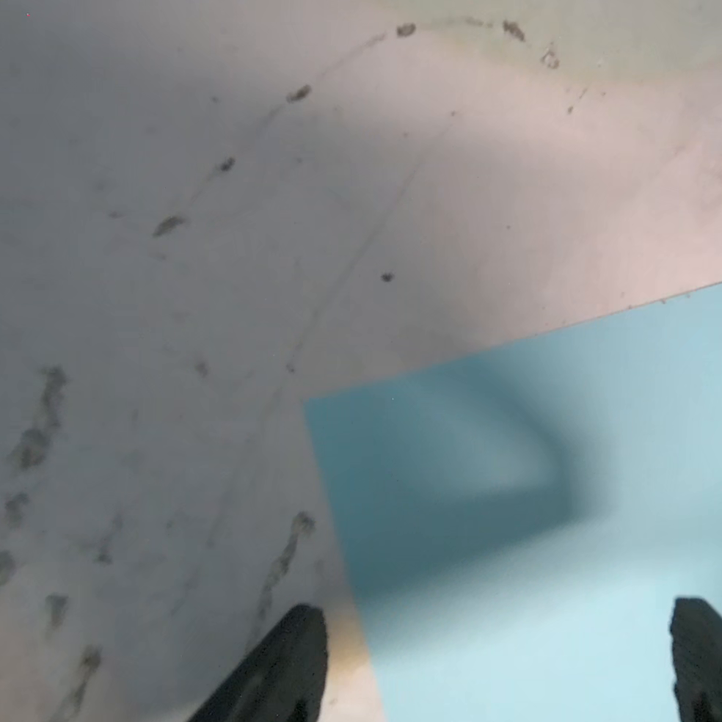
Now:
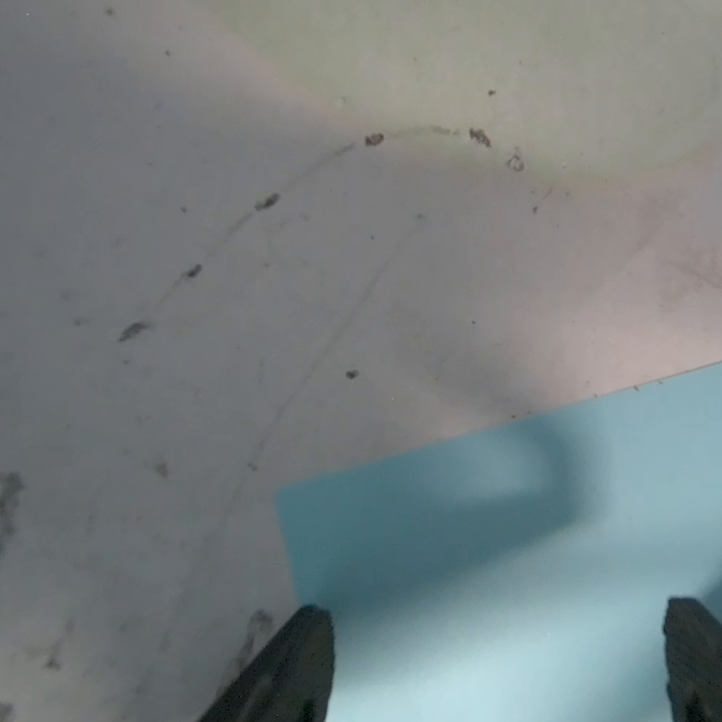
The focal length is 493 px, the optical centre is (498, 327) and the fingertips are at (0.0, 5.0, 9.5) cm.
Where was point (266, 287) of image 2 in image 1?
[300, 184]
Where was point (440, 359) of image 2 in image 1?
[475, 264]
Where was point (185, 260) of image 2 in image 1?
[217, 153]
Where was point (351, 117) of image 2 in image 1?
[381, 4]
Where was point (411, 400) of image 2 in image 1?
[447, 306]
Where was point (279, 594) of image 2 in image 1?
[318, 501]
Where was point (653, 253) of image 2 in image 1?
[689, 160]
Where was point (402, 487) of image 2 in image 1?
[437, 395]
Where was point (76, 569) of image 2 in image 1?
[122, 465]
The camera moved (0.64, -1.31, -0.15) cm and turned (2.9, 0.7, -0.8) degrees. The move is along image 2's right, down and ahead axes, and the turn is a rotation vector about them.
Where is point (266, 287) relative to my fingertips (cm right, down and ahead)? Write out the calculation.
Same point in image 1: (300, 184)
Lens distortion: small, but non-square pixels can throw off triangulation
Depth ~ 9.1 cm
Right of the camera = (x - centre x) * depth / focal length = (266 - 498) * 9.1 / 493 = -4.3 cm
Down from the camera = (y - centre y) * depth / focal length = (287 - 327) * 9.1 / 493 = -0.7 cm
From the fingertips = (right, down, depth) - fingertips = (-4.3, -0.7, 9.1) - (0.0, 5.0, 9.5) = (-4.3, -5.7, -0.4) cm
Between the fingers? no
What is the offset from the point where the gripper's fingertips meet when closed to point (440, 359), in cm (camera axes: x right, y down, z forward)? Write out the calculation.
Same point in image 1: (475, 264)
Lens distortion: small, but non-square pixels can throw off triangulation
Depth ~ 10.2 cm
Right of the camera = (x - centre x) * depth / focal length = (440 - 498) * 10.2 / 493 = -1.2 cm
Down from the camera = (y - centre y) * depth / focal length = (359 - 327) * 10.2 / 493 = 0.7 cm
From the fingertips = (right, down, depth) - fingertips = (-1.2, 0.7, 10.2) - (0.0, 5.0, 9.5) = (-1.2, -4.3, 0.7) cm
Between the fingers? no
